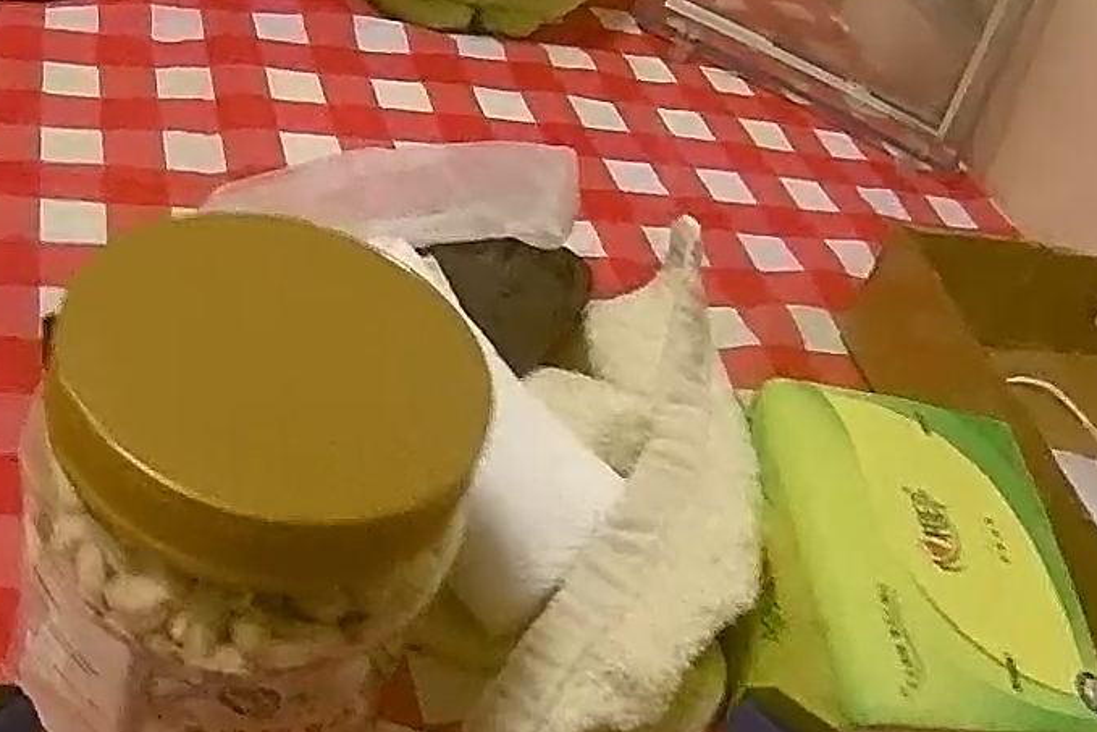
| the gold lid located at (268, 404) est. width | 3.4 in. |
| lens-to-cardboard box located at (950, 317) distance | 17.9 in. |
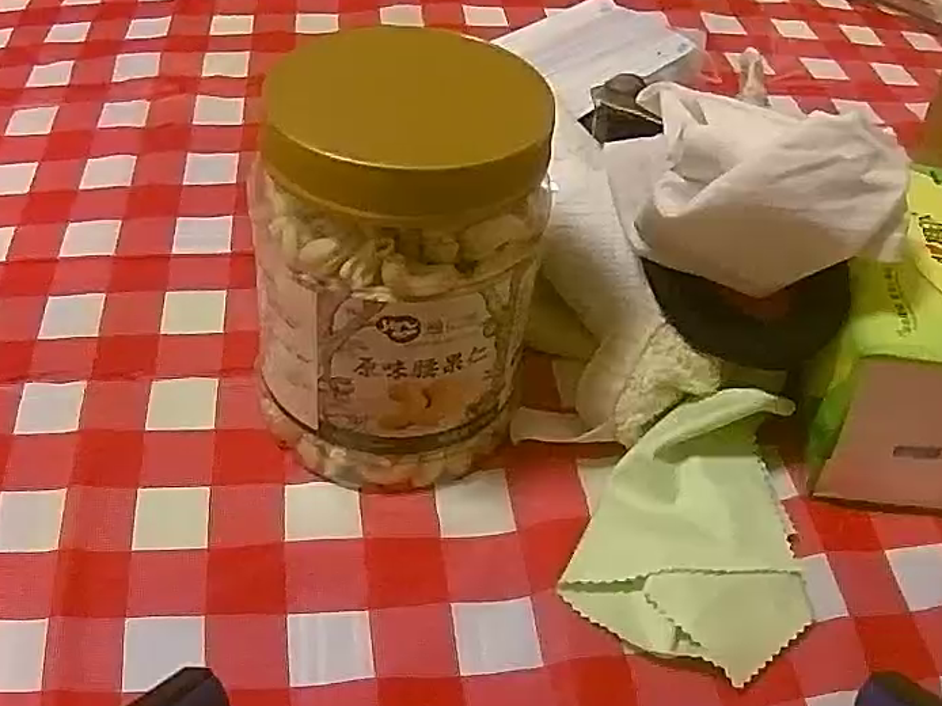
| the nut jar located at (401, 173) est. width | 3.6 in. |
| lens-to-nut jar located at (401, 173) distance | 10.8 in. |
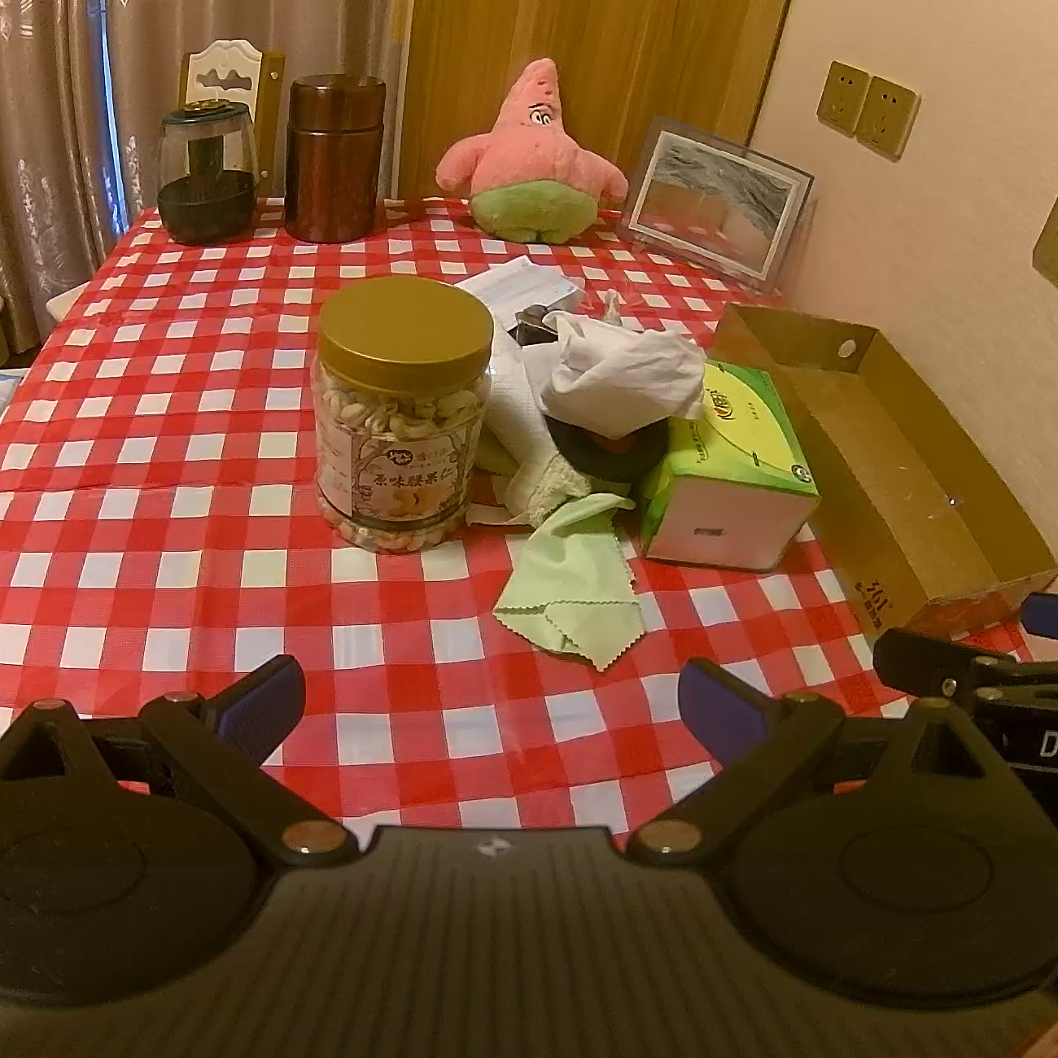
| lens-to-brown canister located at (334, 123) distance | 21.4 in. |
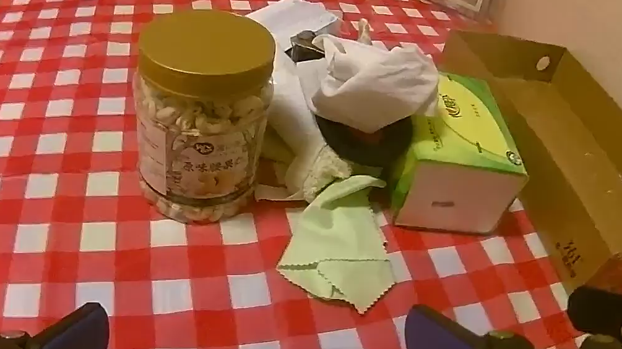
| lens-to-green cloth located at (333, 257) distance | 13.2 in. |
